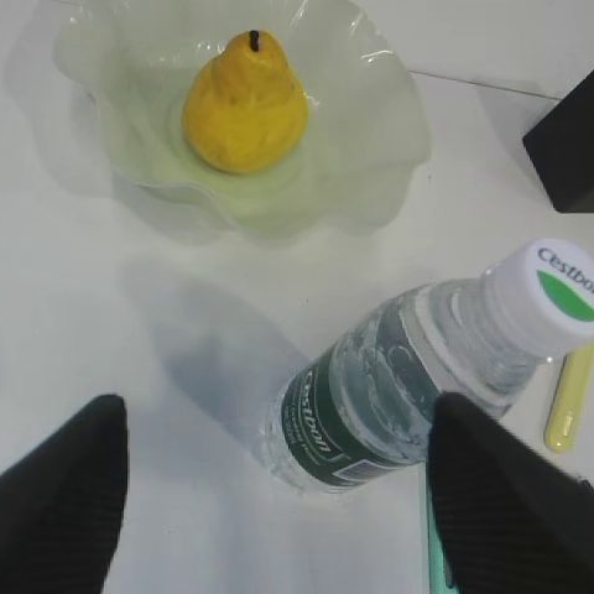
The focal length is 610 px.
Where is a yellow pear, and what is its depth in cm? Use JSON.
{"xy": [245, 110], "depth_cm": 33.1}
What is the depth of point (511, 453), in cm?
9.3
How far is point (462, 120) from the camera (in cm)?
48.6
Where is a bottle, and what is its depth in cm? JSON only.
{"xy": [349, 421], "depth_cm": 23.2}
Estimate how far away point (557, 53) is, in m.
0.583
